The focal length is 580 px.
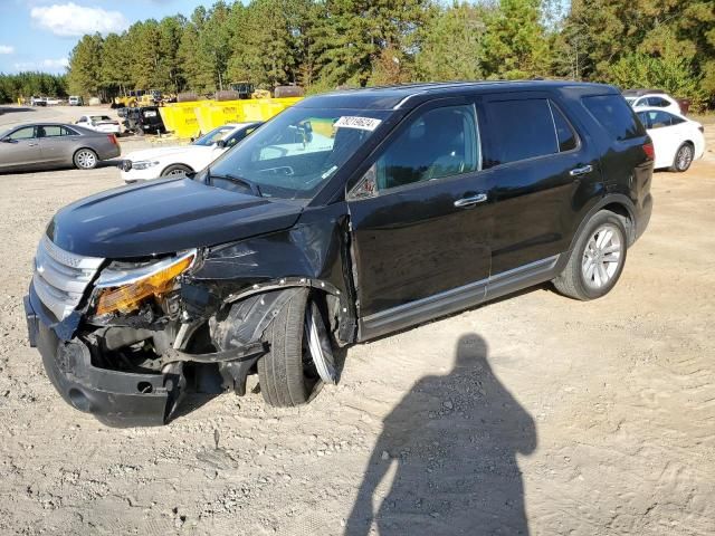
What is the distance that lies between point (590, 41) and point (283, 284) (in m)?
45.2

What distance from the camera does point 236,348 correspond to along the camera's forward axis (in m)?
3.14

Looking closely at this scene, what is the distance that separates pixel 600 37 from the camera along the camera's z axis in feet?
127

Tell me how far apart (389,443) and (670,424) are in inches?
64.1

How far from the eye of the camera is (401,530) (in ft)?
8.53

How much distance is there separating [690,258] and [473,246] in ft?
12.0

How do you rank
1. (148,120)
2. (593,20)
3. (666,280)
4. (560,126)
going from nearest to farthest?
(560,126)
(666,280)
(148,120)
(593,20)

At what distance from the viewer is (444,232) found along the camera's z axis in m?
3.84

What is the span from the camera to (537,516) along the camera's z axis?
2672 millimetres

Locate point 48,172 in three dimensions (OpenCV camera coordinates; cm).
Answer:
(-900, -278, 1703)

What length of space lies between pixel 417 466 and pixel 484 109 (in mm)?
2466

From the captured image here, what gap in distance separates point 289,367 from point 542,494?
1479 mm

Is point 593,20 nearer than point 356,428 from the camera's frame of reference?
No

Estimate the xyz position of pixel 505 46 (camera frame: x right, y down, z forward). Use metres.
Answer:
(9.07, -13.59, 35.81)

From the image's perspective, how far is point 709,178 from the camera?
38.7 feet

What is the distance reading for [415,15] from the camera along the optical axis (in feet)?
150

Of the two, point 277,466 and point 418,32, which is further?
point 418,32

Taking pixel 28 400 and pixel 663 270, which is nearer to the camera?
pixel 28 400

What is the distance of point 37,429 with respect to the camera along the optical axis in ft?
11.3

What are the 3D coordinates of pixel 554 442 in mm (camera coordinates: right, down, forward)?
(1082, 960, 3207)

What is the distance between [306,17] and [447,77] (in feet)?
107

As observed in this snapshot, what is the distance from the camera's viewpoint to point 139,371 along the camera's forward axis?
3105 millimetres

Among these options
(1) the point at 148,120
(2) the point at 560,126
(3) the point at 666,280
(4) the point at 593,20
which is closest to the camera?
(2) the point at 560,126
